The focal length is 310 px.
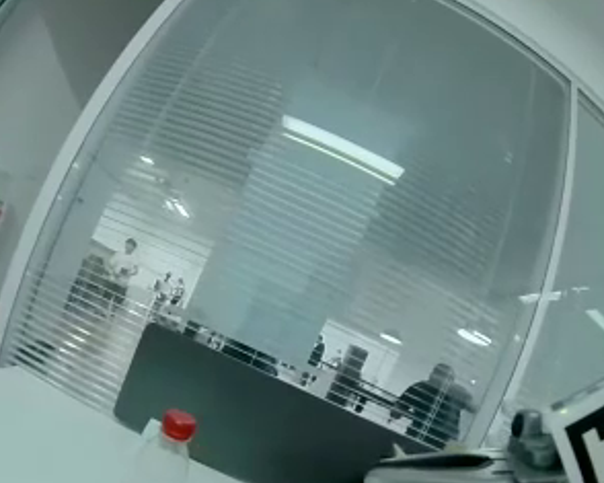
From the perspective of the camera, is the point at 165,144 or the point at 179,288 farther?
the point at 165,144

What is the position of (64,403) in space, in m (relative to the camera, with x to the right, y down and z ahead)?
(-0.514, 0.319, 0.484)

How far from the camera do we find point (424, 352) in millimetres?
713

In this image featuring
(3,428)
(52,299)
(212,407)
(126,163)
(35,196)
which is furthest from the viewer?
(35,196)

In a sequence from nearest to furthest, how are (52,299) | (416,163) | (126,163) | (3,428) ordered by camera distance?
1. (3,428)
2. (52,299)
3. (126,163)
4. (416,163)

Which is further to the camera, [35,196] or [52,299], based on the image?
[35,196]

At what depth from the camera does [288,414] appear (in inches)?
22.63

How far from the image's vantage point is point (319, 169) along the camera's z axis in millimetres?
798

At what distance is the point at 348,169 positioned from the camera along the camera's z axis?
806mm

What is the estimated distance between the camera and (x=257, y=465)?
1.753 ft

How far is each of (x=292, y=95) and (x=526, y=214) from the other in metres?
0.71

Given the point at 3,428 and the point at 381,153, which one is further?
the point at 381,153

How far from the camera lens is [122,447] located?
44.0cm

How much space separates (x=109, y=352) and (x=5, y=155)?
5.659 feet

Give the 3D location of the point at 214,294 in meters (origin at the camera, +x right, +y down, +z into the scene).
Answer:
(-0.201, 0.118, 0.695)

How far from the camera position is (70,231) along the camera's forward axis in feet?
2.23

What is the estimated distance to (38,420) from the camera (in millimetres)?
378

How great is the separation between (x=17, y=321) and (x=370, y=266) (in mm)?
905

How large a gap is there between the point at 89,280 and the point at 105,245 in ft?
0.31

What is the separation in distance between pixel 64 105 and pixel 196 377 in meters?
2.23

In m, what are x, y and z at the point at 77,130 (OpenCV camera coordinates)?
(-0.560, -0.330, 0.714)

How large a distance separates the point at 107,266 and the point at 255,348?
41.4 centimetres

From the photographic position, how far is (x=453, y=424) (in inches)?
26.44
